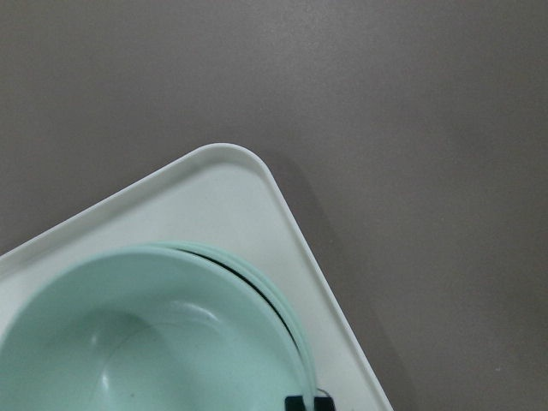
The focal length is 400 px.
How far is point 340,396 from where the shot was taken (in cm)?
23.1

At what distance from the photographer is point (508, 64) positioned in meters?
0.234

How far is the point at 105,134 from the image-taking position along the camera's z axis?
264 mm

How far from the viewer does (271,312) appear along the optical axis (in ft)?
0.677

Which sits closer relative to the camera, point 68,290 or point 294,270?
point 68,290

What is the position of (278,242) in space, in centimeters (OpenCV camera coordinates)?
(0.3, 2.4, 24.2)

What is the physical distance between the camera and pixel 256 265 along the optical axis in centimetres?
24.3

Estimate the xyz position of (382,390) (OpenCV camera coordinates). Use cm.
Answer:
(6.3, 10.8, 22.8)

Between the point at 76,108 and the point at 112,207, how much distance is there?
7.5cm

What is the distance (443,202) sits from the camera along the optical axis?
234 millimetres

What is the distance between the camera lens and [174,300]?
0.211 metres

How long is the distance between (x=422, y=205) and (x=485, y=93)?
77mm

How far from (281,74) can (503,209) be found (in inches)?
6.14

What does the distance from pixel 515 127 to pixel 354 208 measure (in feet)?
0.342

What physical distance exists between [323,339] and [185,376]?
0.081 meters

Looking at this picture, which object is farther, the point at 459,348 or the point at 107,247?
the point at 107,247

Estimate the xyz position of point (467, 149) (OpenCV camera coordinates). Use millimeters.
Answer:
(114, -32, 234)

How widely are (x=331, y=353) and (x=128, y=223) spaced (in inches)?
5.93

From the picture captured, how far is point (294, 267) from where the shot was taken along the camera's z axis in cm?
23.9

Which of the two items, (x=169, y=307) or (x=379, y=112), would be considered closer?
(x=169, y=307)

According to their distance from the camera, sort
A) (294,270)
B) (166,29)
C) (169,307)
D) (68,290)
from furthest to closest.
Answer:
(166,29) > (294,270) > (169,307) > (68,290)

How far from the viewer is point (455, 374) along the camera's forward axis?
8.95 inches

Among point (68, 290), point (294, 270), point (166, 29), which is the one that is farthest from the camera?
point (166, 29)
